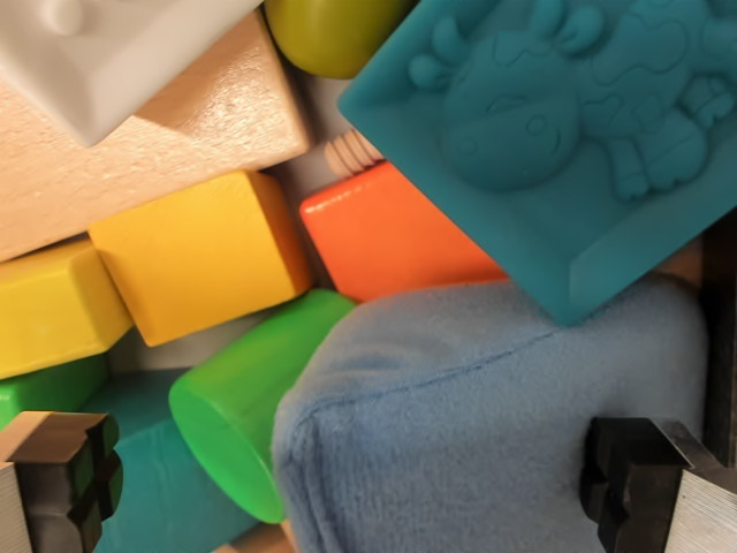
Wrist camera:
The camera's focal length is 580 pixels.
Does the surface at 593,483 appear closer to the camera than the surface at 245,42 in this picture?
yes
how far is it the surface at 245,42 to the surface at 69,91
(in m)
0.041 metres
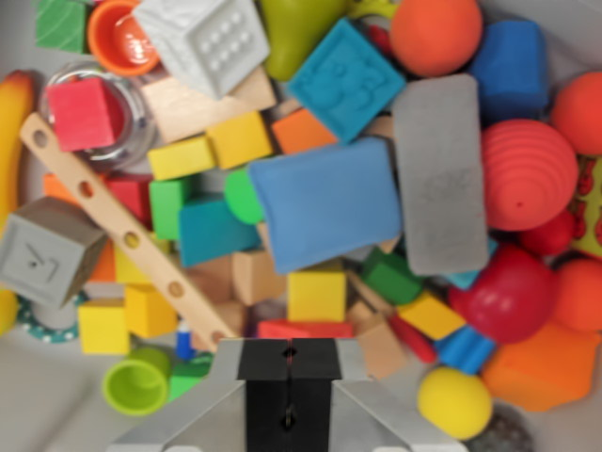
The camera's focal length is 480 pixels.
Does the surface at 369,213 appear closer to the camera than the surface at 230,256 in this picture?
yes
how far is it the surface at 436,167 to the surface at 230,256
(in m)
0.171 metres
